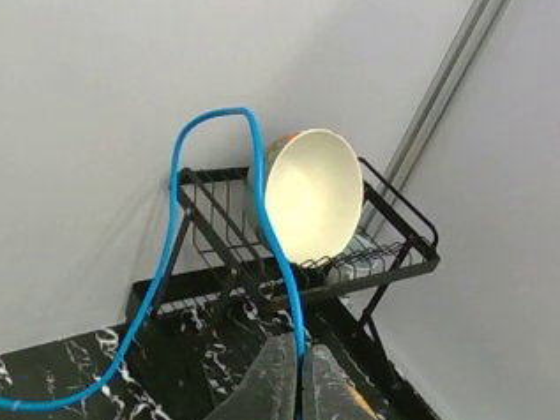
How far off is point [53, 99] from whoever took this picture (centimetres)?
Looks like 62.5 centimetres.
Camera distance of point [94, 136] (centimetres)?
About 67.9 centimetres.
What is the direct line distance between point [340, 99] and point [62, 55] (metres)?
roughly 0.363 metres
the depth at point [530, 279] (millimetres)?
Its depth is about 883 millimetres.
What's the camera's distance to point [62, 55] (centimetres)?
Approximately 60.1 centimetres.
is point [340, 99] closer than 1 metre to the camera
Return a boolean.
true
